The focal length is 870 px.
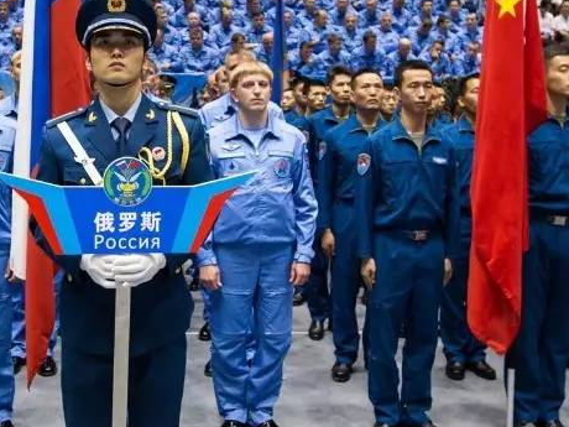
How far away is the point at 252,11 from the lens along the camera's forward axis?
13416mm

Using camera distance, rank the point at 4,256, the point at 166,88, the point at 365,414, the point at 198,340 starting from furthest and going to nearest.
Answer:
the point at 166,88 → the point at 198,340 → the point at 365,414 → the point at 4,256

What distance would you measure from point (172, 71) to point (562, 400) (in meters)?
8.20

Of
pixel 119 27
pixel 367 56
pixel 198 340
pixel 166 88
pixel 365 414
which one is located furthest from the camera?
pixel 367 56

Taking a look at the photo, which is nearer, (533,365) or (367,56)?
(533,365)

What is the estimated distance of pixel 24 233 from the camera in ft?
10.7

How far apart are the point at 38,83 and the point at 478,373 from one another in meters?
3.14

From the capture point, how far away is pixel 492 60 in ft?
12.3

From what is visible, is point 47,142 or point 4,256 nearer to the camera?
point 47,142

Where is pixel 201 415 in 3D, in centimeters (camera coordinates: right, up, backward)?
(-42, -99, -426)

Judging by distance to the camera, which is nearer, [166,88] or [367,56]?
[166,88]

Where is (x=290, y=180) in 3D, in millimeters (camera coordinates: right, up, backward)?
(10, 154, -4087)

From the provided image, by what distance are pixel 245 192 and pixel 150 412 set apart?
158cm

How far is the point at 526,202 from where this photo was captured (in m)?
3.98

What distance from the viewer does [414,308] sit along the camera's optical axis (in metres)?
4.10

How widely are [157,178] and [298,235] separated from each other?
177cm

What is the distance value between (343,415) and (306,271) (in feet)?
2.90

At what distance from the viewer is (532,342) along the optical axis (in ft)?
13.5

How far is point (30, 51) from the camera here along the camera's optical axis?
11.0ft

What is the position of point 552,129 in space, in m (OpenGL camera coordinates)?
(1.17, 0.38, -4.14)

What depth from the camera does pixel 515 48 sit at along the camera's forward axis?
3736 mm

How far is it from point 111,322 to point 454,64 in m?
11.4

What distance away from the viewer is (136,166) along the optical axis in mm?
2049
